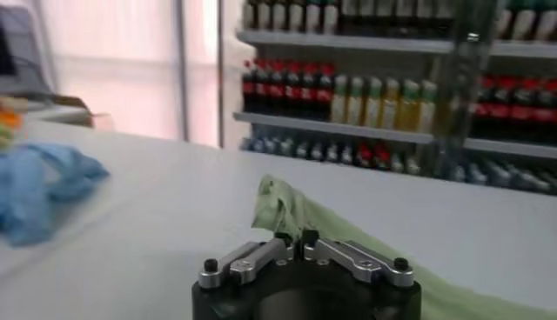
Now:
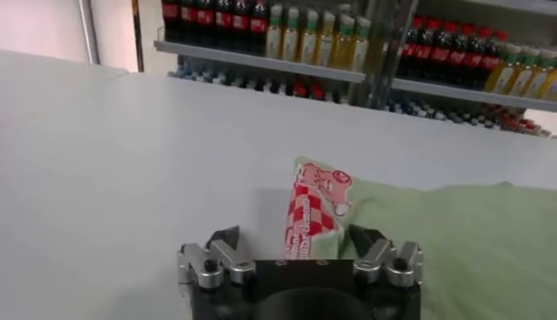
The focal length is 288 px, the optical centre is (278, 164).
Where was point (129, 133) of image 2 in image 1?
[216, 205]
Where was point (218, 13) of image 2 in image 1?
[287, 87]
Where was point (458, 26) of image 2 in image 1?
[538, 83]
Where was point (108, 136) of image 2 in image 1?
[201, 208]
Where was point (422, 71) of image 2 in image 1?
[499, 130]
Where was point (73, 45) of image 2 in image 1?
[168, 117]
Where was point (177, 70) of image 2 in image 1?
[250, 136]
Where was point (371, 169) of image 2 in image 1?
[440, 246]
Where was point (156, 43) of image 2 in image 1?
[234, 114]
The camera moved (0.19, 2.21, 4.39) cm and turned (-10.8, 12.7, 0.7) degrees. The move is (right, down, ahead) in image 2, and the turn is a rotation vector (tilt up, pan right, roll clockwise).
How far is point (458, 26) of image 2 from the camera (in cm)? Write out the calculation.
Match in image 1: (538, 83)
Lens distortion: small
Corrected for the turn = (538, 83) rotated by (10.8, -12.7, -0.7) degrees = (451, 36)
Shift in y = 36 − 26 = 10 px
Pixels from centre = 36 − 164 = -128 px
Depth = (focal length × move down − pixels from centre × move ahead) / shift = (288 × 2.21 − (-128) × 4.39) / 10 = (636.48 − (-561.92)) / 10 = 1198.4 / 10 = 119.8 cm
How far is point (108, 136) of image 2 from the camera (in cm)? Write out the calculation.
Match in image 1: (201, 208)
Lens distortion: small
Corrected for the turn = (201, 208) rotated by (10.8, -12.7, -0.7) degrees = (129, 156)
Shift in x = 129 − 108 = 21 px
Pixels from centre = 129 − 278 = -149 px
Depth = (focal length × move right − pixels from centre × move ahead) / shift = (288 × 0.19 − (-149) × 4.39) / 21 = (54.72 − (-654.11)) / 21 = 708.83 / 21 = 33.8 cm
